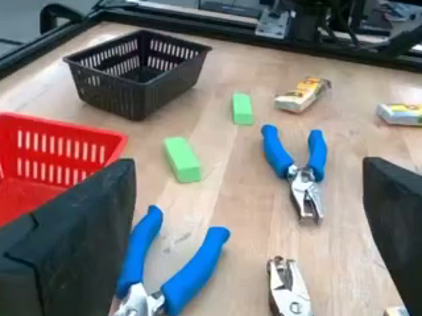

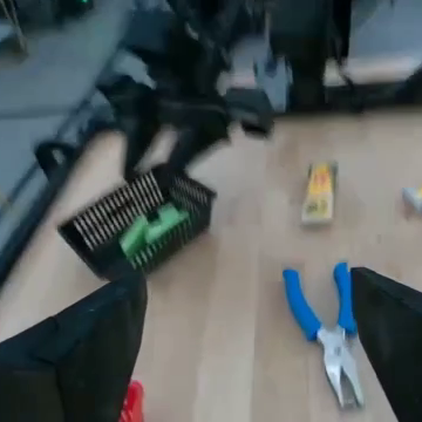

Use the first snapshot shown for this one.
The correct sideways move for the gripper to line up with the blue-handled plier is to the left.
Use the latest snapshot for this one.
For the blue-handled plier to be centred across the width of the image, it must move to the left.
